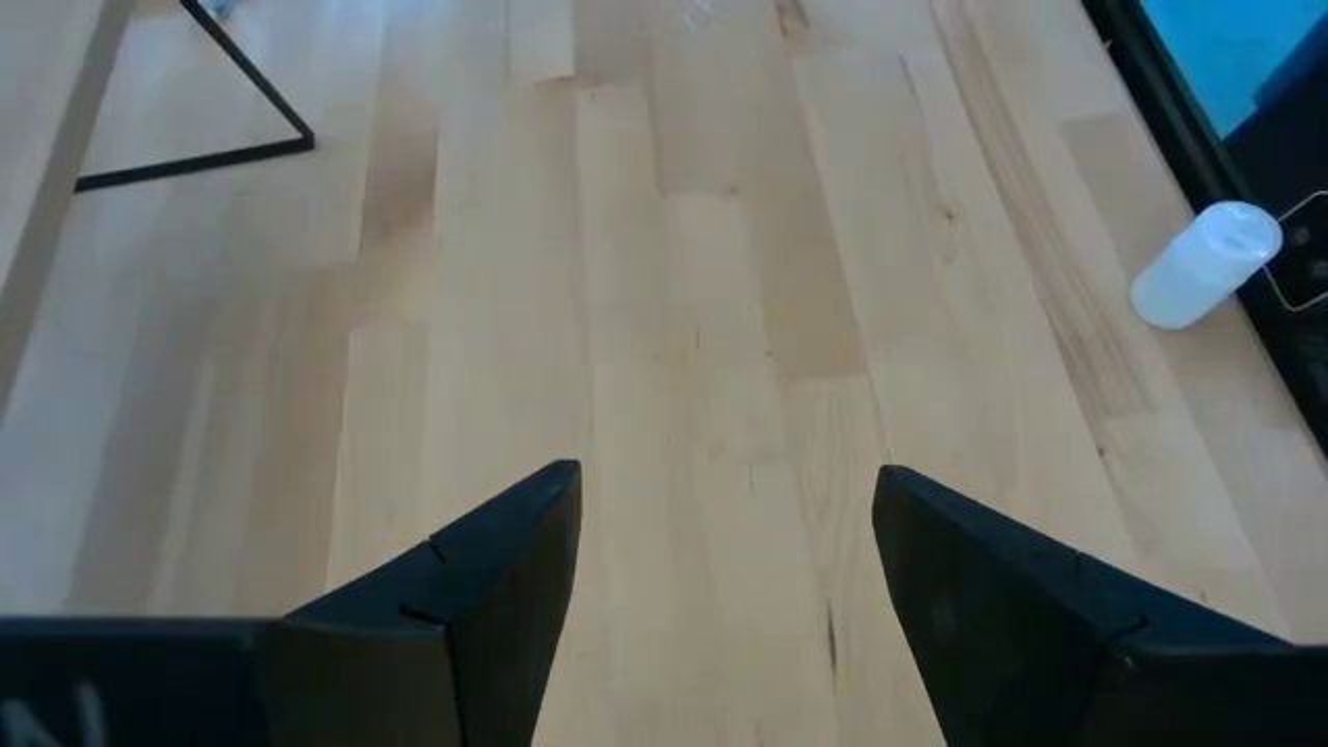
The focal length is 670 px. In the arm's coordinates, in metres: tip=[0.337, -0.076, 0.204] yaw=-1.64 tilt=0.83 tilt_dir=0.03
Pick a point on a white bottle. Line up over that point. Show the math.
White bottle: at (1229, 241)
Going straight down, the gripper lands at: (747, 641)
Gap right in the picture: about 0.213 m
Gap up in the picture: about 0.149 m
Picture right, in the arm's axes = (cos(yaw), sin(yaw)) = (cos(-1.64), sin(-1.64)) = (-0.069, -0.998)
Picture up, in the arm's axes = (-sin(yaw), cos(yaw)) = (0.998, -0.069)
Move = gap right * picture right + gap up * picture up = 0.213 * (-0.069, -0.998) + 0.149 * (0.998, -0.069) = (0.134, -0.223) m
New position = tip + move = (0.337, -0.076) + (0.134, -0.223) = (0.471, -0.299) m
Length of the move = sqrt(0.134^2 + (-0.223)^2) = 0.260 m
Lined up before moving (within 0.02 m)? 0.260 >= 0.02, so no
